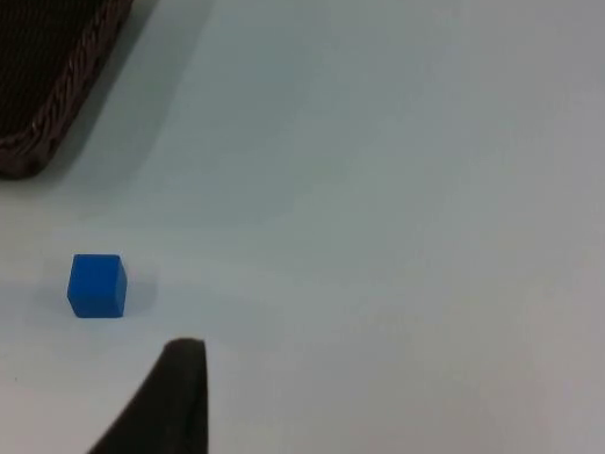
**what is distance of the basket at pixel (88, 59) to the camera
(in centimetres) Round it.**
51 cm

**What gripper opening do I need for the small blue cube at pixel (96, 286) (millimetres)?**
37 mm

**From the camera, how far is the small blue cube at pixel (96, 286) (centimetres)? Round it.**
43 cm

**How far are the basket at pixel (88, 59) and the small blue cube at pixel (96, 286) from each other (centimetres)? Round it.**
17 cm

